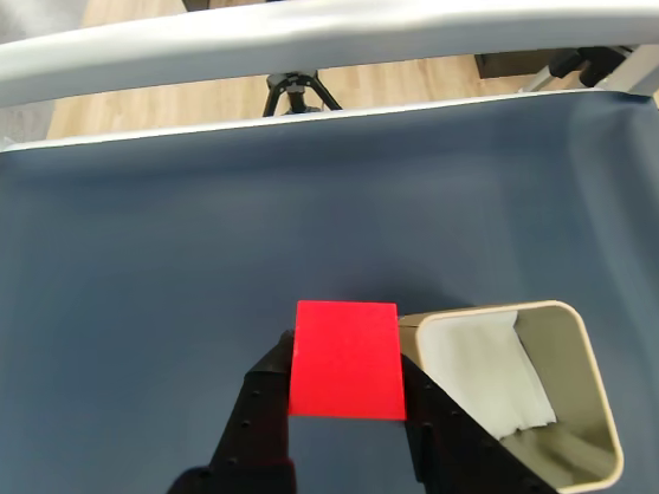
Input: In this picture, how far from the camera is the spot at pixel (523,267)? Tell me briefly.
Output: Roughly 8.7 inches.
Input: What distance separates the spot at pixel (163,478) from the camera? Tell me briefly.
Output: Roughly 7.5 inches from the viewpoint.
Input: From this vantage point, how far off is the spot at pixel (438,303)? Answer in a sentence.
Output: It's 8.5 inches away.
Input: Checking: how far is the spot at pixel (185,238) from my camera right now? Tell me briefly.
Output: 9.0 inches from the camera.
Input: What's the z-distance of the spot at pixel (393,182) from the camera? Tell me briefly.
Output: About 9.3 inches from the camera.
